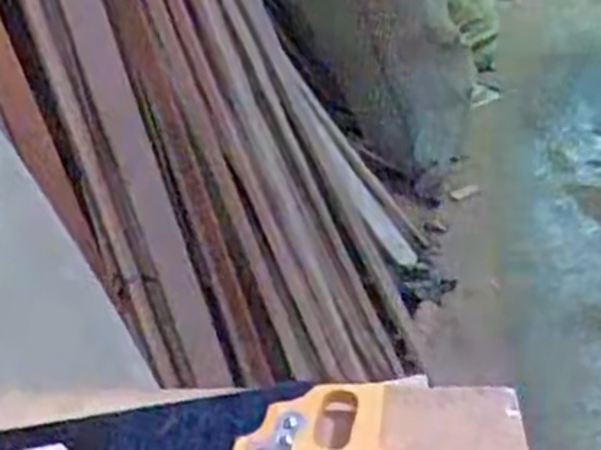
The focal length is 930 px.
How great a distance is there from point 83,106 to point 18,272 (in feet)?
1.080

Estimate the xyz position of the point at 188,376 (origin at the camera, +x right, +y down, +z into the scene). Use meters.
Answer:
(-0.197, 0.271, 1.644)

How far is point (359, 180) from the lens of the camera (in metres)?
2.394

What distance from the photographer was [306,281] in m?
1.731

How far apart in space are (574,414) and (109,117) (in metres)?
1.215

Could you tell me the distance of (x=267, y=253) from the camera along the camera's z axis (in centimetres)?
168.0

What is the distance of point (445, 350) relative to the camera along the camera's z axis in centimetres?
210.4

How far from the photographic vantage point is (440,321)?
2.206 meters

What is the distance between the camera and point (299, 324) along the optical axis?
5.677ft

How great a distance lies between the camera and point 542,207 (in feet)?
9.401

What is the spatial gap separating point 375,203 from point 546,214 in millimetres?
684

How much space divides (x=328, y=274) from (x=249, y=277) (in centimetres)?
18.0

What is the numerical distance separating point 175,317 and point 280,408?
2.580 feet

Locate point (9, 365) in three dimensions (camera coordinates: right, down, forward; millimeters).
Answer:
(-407, 198, 1303)

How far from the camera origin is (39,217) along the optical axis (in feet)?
4.067

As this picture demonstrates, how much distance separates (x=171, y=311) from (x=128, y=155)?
0.931 feet

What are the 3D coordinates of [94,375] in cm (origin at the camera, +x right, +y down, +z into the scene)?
(-30.3, 22.4, 137.2)

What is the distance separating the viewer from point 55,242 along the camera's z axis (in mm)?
1263

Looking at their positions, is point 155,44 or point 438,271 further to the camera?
point 438,271
